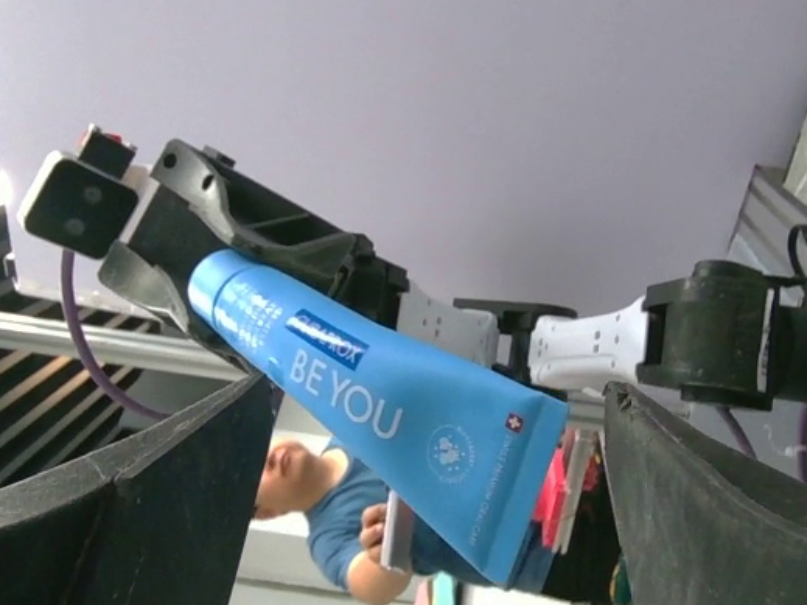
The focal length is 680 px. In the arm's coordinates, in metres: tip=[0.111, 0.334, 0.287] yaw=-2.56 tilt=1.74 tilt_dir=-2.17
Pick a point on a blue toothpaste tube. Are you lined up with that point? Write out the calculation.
Blue toothpaste tube: pixel (445, 425)
Where the gripper would land if it went straight down: right of the picture
Gap right in the picture ≈ -0.006 m
Gap up in the picture ≈ 0.007 m
Picture right, in the arm's axes = (cos(yaw), sin(yaw)) = (cos(-2.56), sin(-2.56)) = (-0.836, -0.549)
Picture up, in the arm's axes = (-sin(yaw), cos(yaw)) = (0.549, -0.836)
Move = gap right × picture right + gap up × picture up = -0.006 × (-0.836, -0.549) + 0.007 × (0.549, -0.836) = (0.009, -0.003) m
Target = tip + move = (0.111, 0.334) + (0.009, -0.003) = (0.120, 0.331) m
Length of the move = √(0.009² + (-0.003)²) = 0.009 m
Lined up (within 0.02 m)? 0.009 < 0.02, so yes
